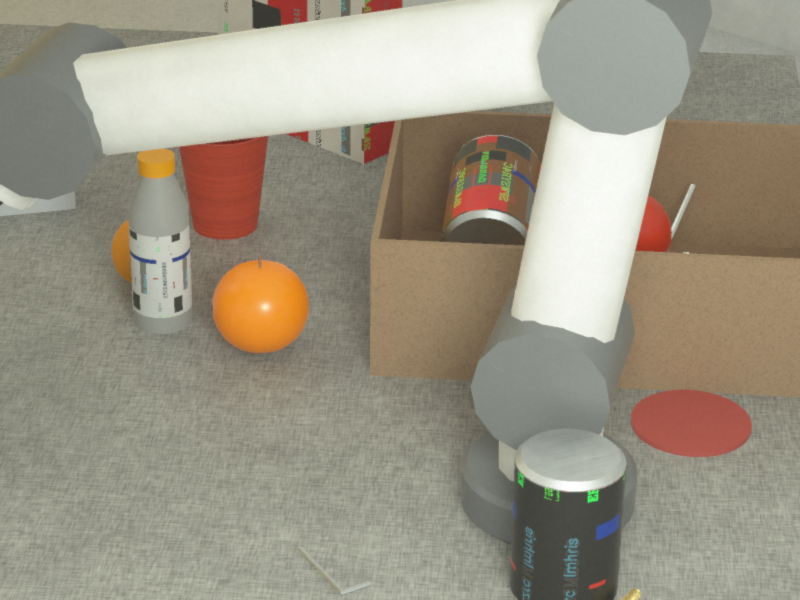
Estimate the real-world distance between the coaster at <691, 423> and the hex key at <329, 578>.
Options: 2.2 feet | 1.1 feet
1.1 feet
How far away from the viewer does the spot at pixel <203, 13> sit?
Options: 35.3 feet | 16.4 feet | 75.9 feet | 163.3 feet
16.4 feet
What depth would a depth sensor at the camera report for the can at <491, 192>?
Options: 5.8 feet | 3.8 feet
5.8 feet
How far back from the lens is the hex key at <329, 578>?
Options: 14.2 feet | 8.4 feet | 5.0 feet | 23.9 feet
5.0 feet
Estimate the camera's range to the spot at pixel <645, 428>.
Options: 11.6 feet | 50.1 feet | 5.6 feet | 24.1 feet
5.6 feet
